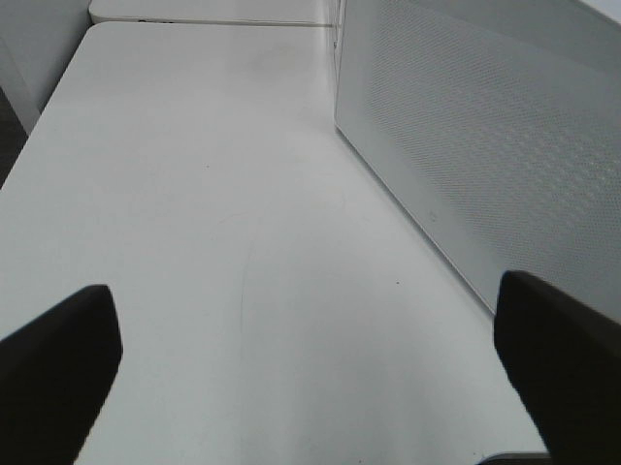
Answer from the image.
Prompt: Give me the depth of the spot at pixel x=222, y=451.
A. 7 in
B. 13 in
C. 24 in
D. 4 in
Response: B

Prompt: please estimate depth for the spot at pixel x=342, y=421
A. 7 in
B. 13 in
Response: B

Prompt: Under 30 in from the camera, the spot at pixel x=279, y=306?
A. Yes
B. No
Response: A

Prompt: What's the camera depth reading for the spot at pixel x=195, y=72?
A. 40 in
B. 24 in
Response: B

Prompt: The spot at pixel x=127, y=66: more than 11 in from the lens or not?
A. No
B. Yes
Response: B

Prompt: Estimate the camera's range to the spot at pixel x=139, y=87.
A. 48 in
B. 23 in
Response: B

